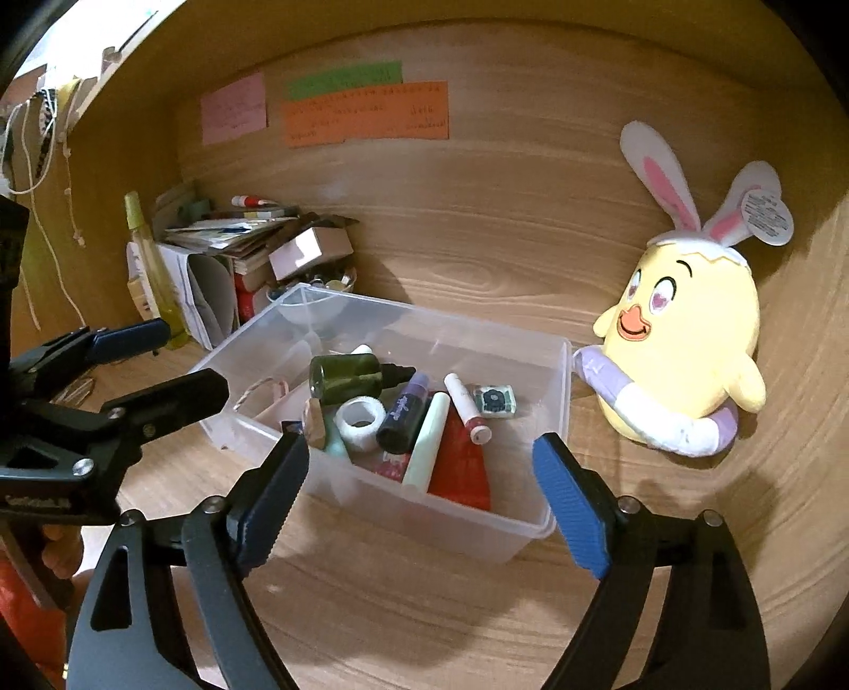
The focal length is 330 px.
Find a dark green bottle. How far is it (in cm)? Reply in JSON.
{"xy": [337, 377], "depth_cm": 24.9}
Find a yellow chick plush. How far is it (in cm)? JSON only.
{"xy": [679, 334], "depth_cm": 16.8}
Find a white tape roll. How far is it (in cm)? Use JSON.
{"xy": [364, 411], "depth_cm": 24.8}
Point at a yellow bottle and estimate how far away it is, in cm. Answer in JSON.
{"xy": [154, 267], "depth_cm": 29.5}
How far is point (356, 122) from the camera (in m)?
0.290
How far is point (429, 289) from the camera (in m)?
0.385
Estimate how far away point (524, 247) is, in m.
0.317
